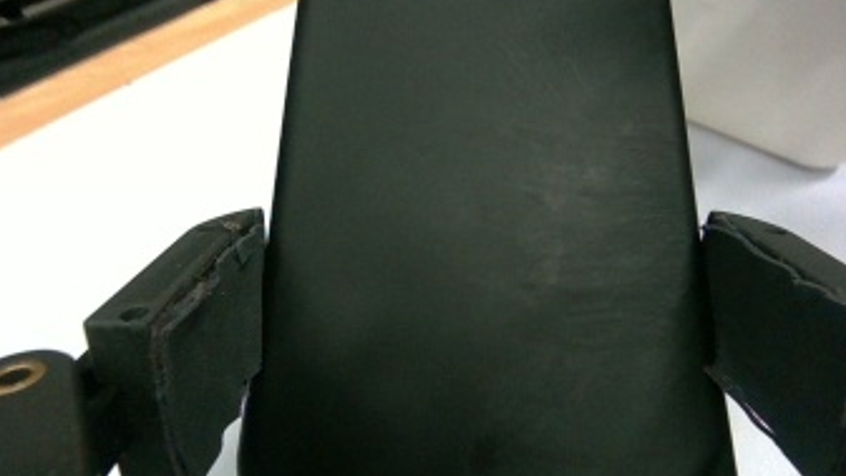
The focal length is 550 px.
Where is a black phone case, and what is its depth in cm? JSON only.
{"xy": [484, 394], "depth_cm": 8.1}
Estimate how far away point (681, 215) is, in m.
0.087
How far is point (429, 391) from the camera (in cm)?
8.2
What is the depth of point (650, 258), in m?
0.086
